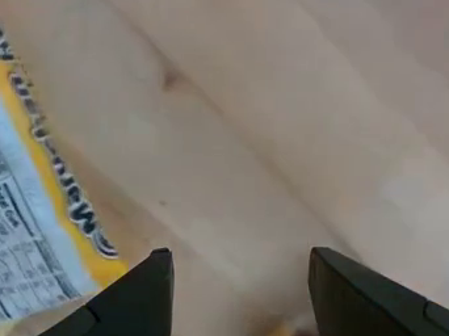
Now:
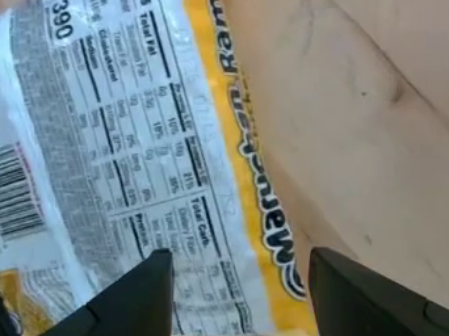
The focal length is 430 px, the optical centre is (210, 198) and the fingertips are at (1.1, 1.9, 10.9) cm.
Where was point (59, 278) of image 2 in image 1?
out of view
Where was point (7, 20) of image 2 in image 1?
out of view
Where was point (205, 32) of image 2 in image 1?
out of view
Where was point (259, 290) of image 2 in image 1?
[75, 260]
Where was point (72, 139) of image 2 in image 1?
out of view
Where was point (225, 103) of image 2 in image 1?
[8, 91]
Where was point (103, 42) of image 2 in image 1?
out of view
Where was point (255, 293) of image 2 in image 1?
[72, 263]
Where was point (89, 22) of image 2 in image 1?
out of view
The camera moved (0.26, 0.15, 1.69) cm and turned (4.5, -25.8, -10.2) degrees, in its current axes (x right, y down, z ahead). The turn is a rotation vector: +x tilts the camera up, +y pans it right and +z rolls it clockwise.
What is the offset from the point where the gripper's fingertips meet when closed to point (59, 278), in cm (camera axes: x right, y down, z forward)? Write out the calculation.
In image 1: out of view, so can't triangulate
Estimated depth ≈ 14.2 cm
Right of the camera = (x − centre x) × depth ÷ focal length = (59 − 210) × 14.2 ÷ 430 = -5.0 cm
Down from the camera = (y − centre y) × depth ÷ focal length = (278 − 198) × 14.2 ÷ 430 = 2.6 cm
Offset = (right, down, depth) − fingertips = (-5.0, 2.6, 14.2) − (1.1, 1.9, 10.9) = (-6.1, 0.7, 3.3) cm
Is that point where the fingertips would close? no
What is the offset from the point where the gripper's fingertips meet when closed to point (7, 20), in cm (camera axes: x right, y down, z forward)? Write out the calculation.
In image 1: out of view, so can't triangulate
Estimated depth ≈ 13.4 cm
Right of the camera = (x − centre x) × depth ÷ focal length = (7 − 210) × 13.4 ÷ 430 = -6.3 cm
Down from the camera = (y − centre y) × depth ÷ focal length = (20 − 198) × 13.4 ÷ 430 = -5.5 cm
Offset = (right, down, depth) − fingertips = (-6.3, -5.5, 13.4) − (1.1, 1.9, 10.9) = (-7.4, -7.4, 2.5) cm
Is that point where the fingertips would close? no
